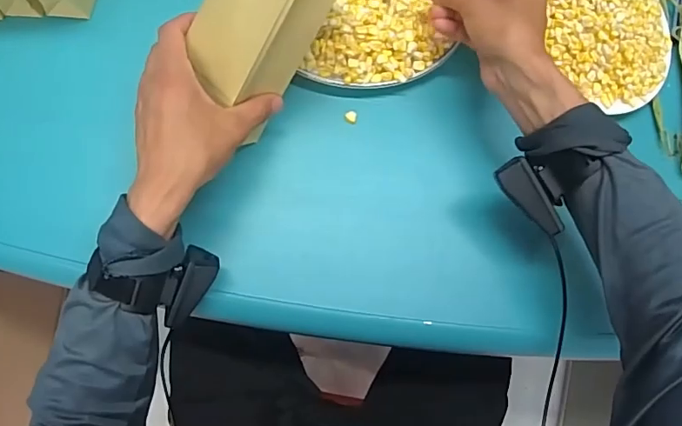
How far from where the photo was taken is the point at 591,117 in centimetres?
38.0

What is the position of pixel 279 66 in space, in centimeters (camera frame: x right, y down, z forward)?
(-5.0, -12.1, 42.9)

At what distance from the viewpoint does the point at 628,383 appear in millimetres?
359

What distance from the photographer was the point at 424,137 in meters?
0.508

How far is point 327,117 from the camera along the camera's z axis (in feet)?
1.645

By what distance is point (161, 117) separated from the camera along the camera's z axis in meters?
0.373

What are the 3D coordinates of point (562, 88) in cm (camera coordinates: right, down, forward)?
(17.6, -9.2, 38.5)

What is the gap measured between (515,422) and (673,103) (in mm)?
894

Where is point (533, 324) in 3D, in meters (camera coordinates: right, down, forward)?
(0.183, 0.107, 0.476)

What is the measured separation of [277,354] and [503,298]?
0.357m

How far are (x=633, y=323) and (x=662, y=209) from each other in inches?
3.55

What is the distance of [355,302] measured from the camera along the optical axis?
0.471 metres

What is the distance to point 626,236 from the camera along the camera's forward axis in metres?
0.364

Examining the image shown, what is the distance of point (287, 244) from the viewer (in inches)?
18.87

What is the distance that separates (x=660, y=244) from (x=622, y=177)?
0.195 ft

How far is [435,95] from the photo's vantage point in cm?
51.4

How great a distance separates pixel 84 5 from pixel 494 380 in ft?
2.351
